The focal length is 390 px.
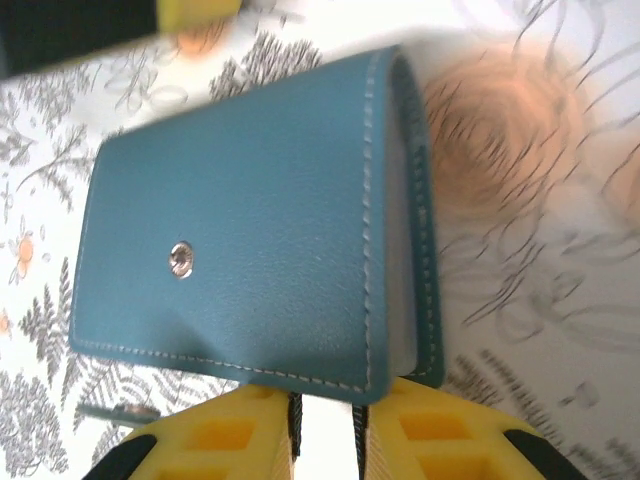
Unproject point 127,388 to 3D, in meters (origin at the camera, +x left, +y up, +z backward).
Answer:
(0.077, -0.058, -0.152)

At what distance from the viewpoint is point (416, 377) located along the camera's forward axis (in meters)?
0.091

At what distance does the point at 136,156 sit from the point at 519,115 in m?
0.097

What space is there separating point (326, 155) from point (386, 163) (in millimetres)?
12

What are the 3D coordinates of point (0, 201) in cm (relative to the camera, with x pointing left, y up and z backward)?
(17.1, 2.0, -20.4)

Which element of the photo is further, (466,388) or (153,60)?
(153,60)

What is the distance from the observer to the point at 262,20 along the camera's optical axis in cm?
12.2

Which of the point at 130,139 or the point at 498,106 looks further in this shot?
the point at 130,139

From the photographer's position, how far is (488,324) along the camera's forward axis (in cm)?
8.9

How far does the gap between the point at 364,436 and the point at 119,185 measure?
0.298 feet

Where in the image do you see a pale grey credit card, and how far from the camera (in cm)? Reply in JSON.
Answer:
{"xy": [402, 251], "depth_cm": 8.1}

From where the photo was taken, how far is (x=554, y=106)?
0.273 ft

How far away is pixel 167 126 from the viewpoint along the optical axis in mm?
103

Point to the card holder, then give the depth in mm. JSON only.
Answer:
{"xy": [251, 230], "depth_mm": 81}

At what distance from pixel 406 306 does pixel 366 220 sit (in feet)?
0.079

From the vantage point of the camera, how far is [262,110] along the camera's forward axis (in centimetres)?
8.5

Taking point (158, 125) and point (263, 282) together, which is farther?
point (158, 125)

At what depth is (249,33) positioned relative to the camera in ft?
0.407

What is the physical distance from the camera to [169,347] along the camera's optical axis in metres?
0.091
